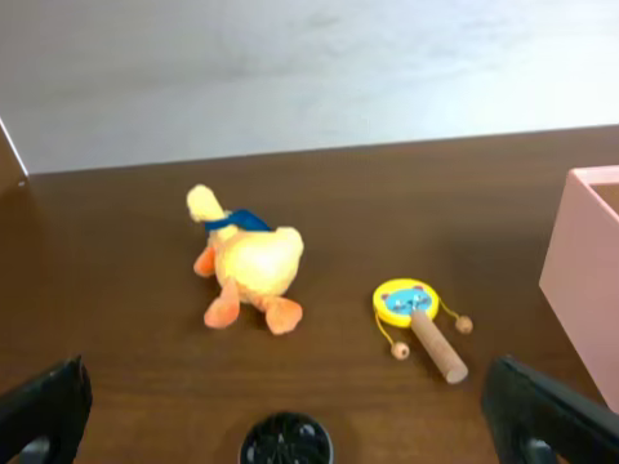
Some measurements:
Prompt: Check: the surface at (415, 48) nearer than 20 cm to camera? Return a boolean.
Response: False

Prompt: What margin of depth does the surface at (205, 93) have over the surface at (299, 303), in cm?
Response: 23.6 cm.

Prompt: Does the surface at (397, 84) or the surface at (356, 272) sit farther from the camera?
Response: The surface at (397, 84).

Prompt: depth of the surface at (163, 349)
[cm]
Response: 33.0 cm.

